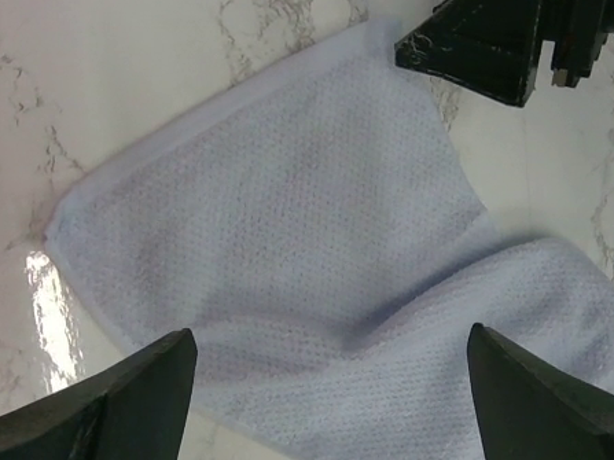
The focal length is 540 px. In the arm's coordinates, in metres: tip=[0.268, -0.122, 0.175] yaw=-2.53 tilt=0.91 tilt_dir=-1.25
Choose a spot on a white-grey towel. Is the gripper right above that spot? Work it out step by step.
White-grey towel: at (301, 221)
Where the gripper would land: (234, 303)
Error right in the picture ≈ 0.040 m
Error up in the picture ≈ 0.046 m
Picture right, in the arm's axes = (cos(yaw), sin(yaw)) = (cos(-2.53), sin(-2.53)) = (-0.819, -0.574)
Picture up, in the arm's axes = (-sin(yaw), cos(yaw)) = (0.574, -0.819)
Move = error right * picture right + error up * picture up = 0.040 * (-0.819, -0.574) + 0.046 * (0.574, -0.819) = (-0.006, -0.061) m
New position = tip + move = (0.268, -0.122) + (-0.006, -0.061) = (0.262, -0.183) m
Distance to move = sqrt((-0.006)^2 + (-0.061)^2) = 0.061 m
Lined up (within 0.02 m)? 0.061 >= 0.02, so no
